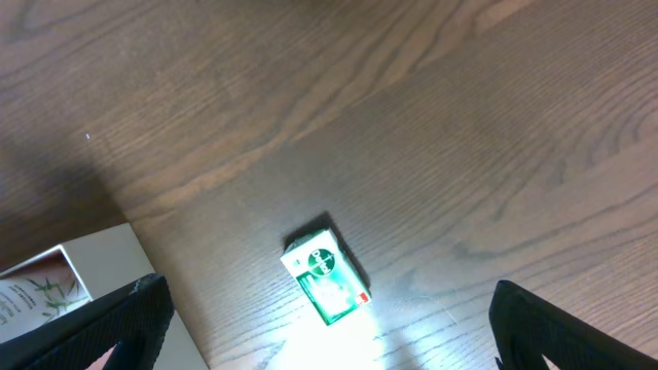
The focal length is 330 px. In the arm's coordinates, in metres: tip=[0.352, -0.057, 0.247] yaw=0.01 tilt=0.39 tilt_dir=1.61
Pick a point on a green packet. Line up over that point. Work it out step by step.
Green packet: at (319, 265)
Where the gripper would land: (330, 207)
Error right in the image: about -0.011 m
Error up in the image: about -0.055 m
Image right, in the arm's axes = (cos(yaw), sin(yaw)) = (cos(0.01), sin(0.01)) = (1.000, 0.010)
Image up, in the arm's axes = (-sin(yaw), cos(yaw)) = (-0.010, 1.000)
Move = error right * image right + error up * image up = -0.011 * (1.000, 0.010) + (-0.055) * (-0.010, 1.000) = (-0.010, -0.055) m
New position = tip + move = (0.352, -0.057) + (-0.010, -0.055) = (0.342, -0.112) m
Distance to move = sqrt((-0.010)^2 + (-0.055)^2) = 0.056 m
Lined up before moving (within 0.02 m)? 0.056 >= 0.02, so no
